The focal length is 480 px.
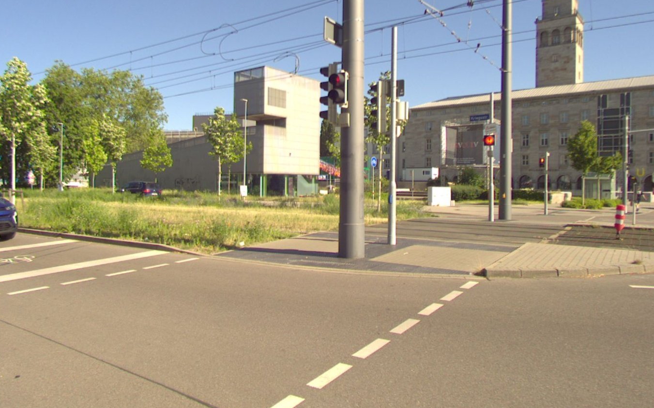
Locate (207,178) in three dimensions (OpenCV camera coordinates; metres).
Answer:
(-13.65, -2.91, 54.43)

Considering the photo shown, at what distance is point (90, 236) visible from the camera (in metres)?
12.0

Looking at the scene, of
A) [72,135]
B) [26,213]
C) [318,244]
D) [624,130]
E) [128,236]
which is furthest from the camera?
[72,135]

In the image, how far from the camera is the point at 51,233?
1251 cm

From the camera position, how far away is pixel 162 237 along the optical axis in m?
11.2

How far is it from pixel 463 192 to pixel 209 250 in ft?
139

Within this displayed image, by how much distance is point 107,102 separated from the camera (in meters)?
75.5

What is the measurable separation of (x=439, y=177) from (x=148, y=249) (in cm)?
5053

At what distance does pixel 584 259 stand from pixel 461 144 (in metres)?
47.5

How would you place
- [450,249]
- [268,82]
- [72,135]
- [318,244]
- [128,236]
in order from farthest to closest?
1. [72,135]
2. [268,82]
3. [128,236]
4. [318,244]
5. [450,249]

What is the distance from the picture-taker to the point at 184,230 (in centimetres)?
1234

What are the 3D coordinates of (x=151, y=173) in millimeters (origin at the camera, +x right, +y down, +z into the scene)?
(-22835, -3801, 61146)

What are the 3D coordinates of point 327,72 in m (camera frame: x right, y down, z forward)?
(0.01, -2.38, 8.90)

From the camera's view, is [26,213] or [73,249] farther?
[26,213]

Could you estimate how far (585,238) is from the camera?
482 inches

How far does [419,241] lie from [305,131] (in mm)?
44937

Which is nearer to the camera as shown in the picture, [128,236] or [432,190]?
[128,236]

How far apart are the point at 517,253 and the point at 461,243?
136cm

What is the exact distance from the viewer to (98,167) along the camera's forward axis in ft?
192

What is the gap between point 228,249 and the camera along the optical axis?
10081mm

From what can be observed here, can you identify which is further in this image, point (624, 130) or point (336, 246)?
point (624, 130)

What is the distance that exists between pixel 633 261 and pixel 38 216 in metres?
16.5

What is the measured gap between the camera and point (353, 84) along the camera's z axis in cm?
848
